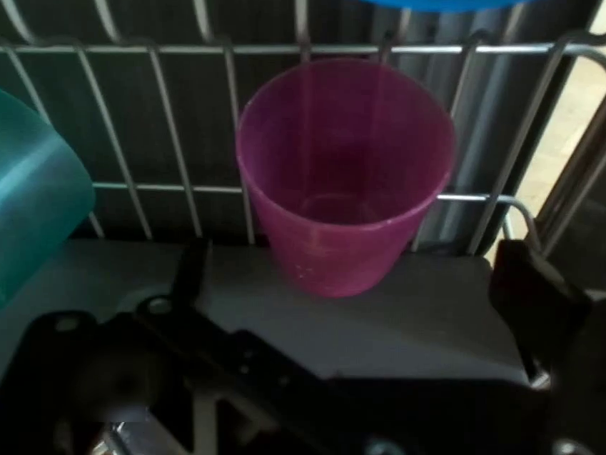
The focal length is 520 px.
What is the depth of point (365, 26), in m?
0.204
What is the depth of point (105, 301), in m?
0.276
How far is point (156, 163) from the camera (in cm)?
27.2
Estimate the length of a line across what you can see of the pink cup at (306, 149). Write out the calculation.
Real size ≈ 7.6 cm
Opposite edges: (245, 107), (419, 226)
Size in the image = √((419 − 245)² + (226 − 107)²) = 211 px
